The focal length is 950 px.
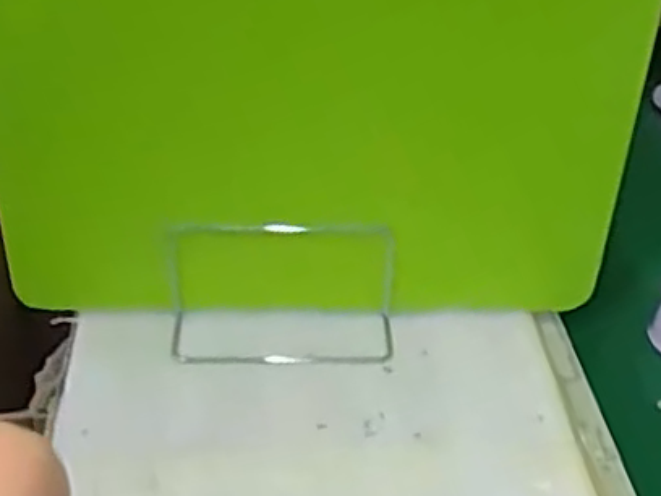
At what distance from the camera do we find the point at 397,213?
71.0cm

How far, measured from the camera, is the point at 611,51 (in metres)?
0.624

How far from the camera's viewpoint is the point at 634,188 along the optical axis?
1.048m

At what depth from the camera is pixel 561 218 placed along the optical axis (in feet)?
2.400

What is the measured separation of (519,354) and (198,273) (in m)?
0.226

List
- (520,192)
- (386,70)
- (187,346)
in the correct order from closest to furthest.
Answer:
(386,70) < (187,346) < (520,192)

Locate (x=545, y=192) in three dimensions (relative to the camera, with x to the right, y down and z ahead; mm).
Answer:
(159, -41, 706)

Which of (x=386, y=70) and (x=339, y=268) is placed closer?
(x=386, y=70)

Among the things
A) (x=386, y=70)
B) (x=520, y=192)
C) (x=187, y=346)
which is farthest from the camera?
(x=520, y=192)

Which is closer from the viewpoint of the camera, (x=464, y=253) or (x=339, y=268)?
(x=339, y=268)

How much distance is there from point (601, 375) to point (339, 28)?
57.2 cm

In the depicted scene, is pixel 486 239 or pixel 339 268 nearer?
pixel 339 268

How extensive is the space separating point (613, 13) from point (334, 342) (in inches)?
10.99

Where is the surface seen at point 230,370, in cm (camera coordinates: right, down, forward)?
(-6.6, 8.1, 63.0)

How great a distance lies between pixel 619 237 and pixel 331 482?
59.4 cm

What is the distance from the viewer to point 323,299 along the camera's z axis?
2.187 feet

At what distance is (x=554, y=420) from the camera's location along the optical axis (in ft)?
1.948

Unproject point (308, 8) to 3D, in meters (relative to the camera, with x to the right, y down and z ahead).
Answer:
(-0.011, -0.125, 0.500)

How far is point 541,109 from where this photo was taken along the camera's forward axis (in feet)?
2.124

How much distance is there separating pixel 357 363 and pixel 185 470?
0.467 feet

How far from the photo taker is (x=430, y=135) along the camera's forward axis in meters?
0.647

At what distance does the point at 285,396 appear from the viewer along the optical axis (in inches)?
23.85

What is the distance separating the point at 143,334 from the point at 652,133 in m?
0.665
